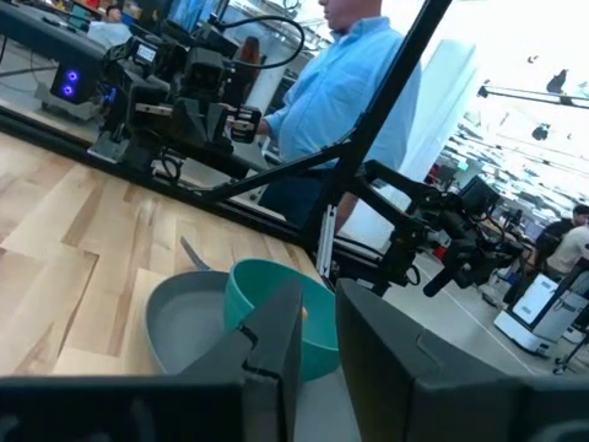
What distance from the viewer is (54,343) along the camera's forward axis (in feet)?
0.95

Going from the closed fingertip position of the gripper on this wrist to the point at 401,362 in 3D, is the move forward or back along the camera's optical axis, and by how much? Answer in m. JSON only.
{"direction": "back", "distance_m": 0.048}

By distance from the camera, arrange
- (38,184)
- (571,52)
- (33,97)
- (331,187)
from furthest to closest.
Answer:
(571,52) → (33,97) → (331,187) → (38,184)

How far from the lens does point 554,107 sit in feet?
13.81

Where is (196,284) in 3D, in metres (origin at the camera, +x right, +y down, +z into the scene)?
(-0.104, 0.067, 0.420)

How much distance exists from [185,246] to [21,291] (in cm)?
23.1

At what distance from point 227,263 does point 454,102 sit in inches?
118.59

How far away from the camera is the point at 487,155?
4.62 metres

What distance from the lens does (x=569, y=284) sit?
3298mm

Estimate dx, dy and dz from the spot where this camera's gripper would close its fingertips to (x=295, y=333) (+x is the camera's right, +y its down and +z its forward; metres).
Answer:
(-0.007, 0.001, -0.035)

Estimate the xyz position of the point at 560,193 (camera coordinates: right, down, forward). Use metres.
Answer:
(2.749, -0.285, 4.163)

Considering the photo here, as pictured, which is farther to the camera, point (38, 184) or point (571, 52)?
point (571, 52)

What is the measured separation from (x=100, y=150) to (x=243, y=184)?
252 millimetres

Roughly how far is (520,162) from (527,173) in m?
0.14

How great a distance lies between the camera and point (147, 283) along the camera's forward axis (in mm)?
417

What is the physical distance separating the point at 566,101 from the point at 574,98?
72 mm

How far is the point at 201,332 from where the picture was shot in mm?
369

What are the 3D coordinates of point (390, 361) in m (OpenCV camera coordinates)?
(0.016, 0.023, 0.065)

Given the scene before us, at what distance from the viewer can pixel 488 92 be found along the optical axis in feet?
15.04

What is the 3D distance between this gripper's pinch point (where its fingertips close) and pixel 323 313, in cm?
34.6

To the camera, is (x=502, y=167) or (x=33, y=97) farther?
(x=502, y=167)

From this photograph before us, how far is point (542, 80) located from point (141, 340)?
501.0 cm

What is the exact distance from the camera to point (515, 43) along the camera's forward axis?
4.26m

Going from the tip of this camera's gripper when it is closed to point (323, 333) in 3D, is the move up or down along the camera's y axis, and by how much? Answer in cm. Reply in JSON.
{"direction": "down", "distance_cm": 10.1}

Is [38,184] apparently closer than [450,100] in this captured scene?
Yes

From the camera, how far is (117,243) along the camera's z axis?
45.9cm

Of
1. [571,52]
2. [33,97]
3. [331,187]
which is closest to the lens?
[331,187]
